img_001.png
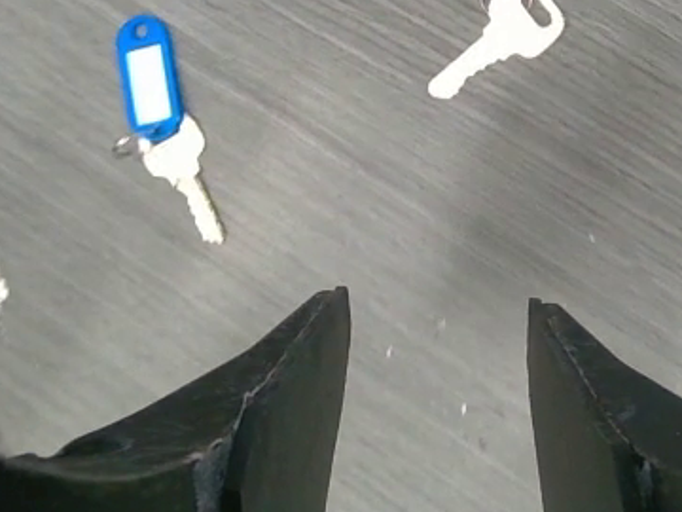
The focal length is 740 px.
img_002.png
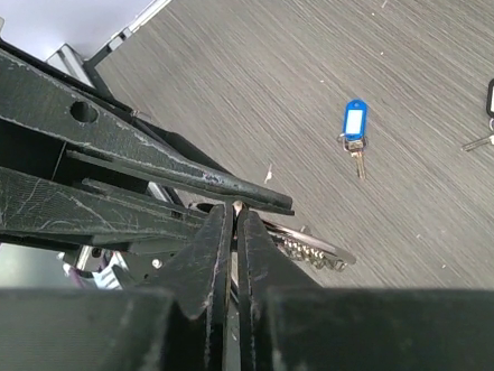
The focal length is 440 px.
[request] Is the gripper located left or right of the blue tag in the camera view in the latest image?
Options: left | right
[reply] left
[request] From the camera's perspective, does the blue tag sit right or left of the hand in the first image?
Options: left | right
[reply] left
